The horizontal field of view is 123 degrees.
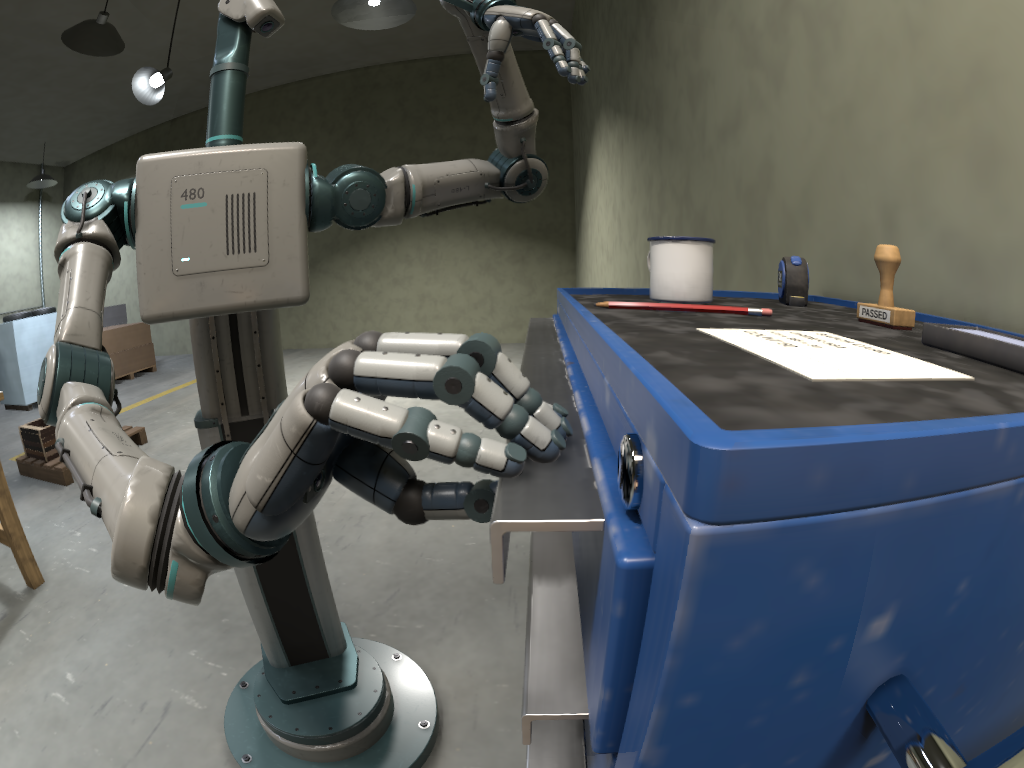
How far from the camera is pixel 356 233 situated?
627.3cm

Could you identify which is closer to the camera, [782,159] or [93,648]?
[782,159]

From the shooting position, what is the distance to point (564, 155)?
19.273 ft

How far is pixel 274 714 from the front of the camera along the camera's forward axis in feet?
2.508

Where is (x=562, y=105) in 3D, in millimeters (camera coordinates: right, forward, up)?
(685, 5700, 3780)

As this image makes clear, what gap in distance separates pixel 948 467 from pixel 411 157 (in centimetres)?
685.4

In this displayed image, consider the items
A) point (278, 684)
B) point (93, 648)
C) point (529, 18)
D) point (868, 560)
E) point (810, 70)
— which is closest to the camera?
point (868, 560)

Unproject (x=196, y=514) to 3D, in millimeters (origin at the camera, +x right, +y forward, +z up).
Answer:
(-145, 181, -60)

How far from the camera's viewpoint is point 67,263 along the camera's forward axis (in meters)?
0.412

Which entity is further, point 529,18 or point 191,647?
point 191,647

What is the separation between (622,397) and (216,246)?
0.619 metres

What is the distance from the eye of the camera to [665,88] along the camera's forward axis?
149.7 centimetres

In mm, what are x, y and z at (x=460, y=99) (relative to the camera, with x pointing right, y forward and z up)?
(-709, 5748, 3918)

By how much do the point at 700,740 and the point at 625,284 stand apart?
2714 millimetres

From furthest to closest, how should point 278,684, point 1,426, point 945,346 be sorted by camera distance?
1. point 1,426
2. point 278,684
3. point 945,346

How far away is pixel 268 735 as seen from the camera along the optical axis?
759 millimetres

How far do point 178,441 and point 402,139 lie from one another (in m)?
4.999

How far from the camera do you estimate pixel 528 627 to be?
0.692 ft

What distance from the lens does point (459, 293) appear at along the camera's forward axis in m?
6.404

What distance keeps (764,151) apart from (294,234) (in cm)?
93.1

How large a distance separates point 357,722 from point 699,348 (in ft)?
3.280

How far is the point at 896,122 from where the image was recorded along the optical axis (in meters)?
0.428

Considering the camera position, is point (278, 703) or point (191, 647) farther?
point (191, 647)
